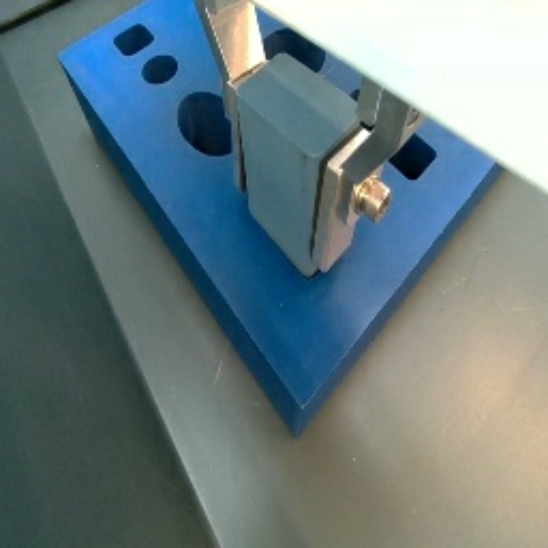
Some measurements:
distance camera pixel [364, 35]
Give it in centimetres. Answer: 7 centimetres
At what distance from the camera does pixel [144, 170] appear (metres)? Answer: 0.17 metres
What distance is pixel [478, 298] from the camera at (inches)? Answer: 8 inches
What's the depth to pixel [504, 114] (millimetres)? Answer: 62 millimetres
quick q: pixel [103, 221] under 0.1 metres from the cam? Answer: No
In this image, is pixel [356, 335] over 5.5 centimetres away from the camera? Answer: Yes
